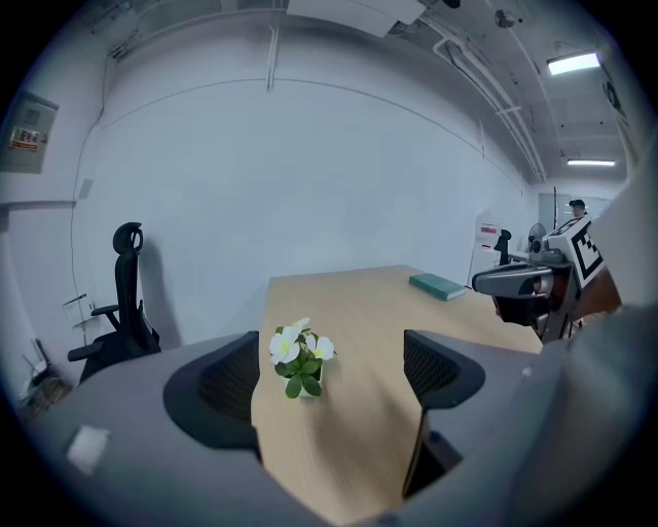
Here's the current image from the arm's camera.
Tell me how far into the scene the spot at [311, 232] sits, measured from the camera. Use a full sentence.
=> The spot at [311, 232] has a depth from the camera of 948 mm.
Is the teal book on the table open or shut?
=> The teal book is shut.
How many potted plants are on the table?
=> One
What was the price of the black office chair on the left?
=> Can't tell from the photo
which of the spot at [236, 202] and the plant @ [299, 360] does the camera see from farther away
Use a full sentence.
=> Of the spot at [236, 202] and the plant @ [299, 360], the camera is farther from the spot at [236, 202].
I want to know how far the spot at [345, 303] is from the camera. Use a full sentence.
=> The depth at the spot at [345, 303] is 602 mm.
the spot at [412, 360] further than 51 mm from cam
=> yes
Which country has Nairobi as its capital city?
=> Nairobi is the capital of Kenya.
